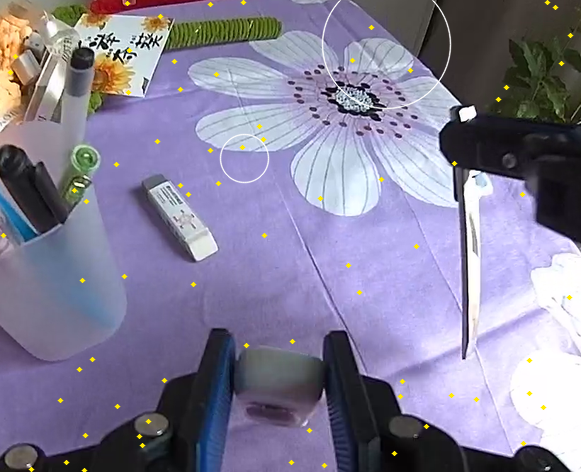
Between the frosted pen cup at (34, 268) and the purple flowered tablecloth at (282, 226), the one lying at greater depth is the purple flowered tablecloth.
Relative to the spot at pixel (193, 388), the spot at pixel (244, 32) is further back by 286 mm.
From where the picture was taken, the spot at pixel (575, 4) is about 555 mm away.
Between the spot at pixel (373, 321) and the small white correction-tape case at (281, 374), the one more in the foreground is the small white correction-tape case at (281, 374).
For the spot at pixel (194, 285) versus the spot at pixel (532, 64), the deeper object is the spot at pixel (532, 64).
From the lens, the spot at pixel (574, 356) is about 233 mm away.
